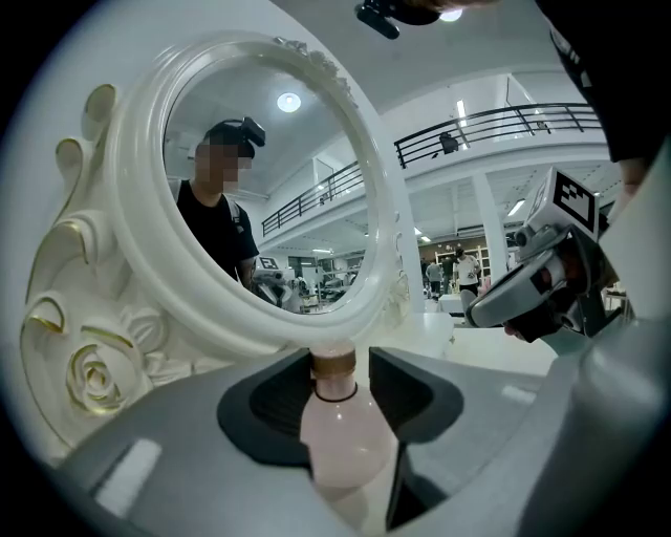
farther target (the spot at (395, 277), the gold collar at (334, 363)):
The spot at (395, 277).
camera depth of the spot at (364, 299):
26.9cm.
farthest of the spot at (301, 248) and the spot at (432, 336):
The spot at (301, 248).
